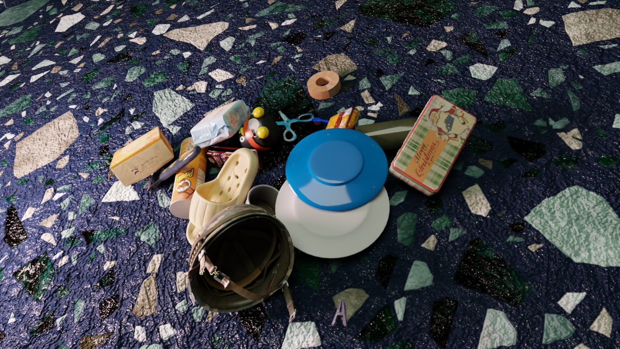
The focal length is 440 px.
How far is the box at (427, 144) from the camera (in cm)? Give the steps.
Edges: (456, 105), (410, 185)
Actual size across the view ≈ 20.0 cm
Apparent size = sqrt((456 - 410)^2 + (185 - 105)^2) = 92 px
Depth = focal length * actual size / apparent size = 440 * 20.0 / 92 = 95.7 cm
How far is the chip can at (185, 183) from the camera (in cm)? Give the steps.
Edges: (192, 139), (176, 217)
Actual size across the view ≈ 20.2 cm
Apparent size = sqrt((192 - 176)^2 + (217 - 139)^2) = 80 px
Depth = focal length * actual size / apparent size = 440 * 20.2 / 80 = 111.1 cm
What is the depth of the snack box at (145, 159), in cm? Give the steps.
Edges: (115, 175), (168, 140)
Actual size across the view ≈ 17.1 cm
Apparent size = sqrt((168 - 115)^2 + (175 - 140)^2) = 64 px
Depth = focal length * actual size / apparent size = 440 * 17.1 / 64 = 117.6 cm
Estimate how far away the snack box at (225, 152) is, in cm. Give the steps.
Edges: (206, 156), (262, 159)
Actual size across the view ≈ 14.4 cm
Apparent size = sqrt((262 - 206)^2 + (159 - 156)^2) = 56 px
Depth = focal length * actual size / apparent size = 440 * 14.4 / 56 = 113.1 cm
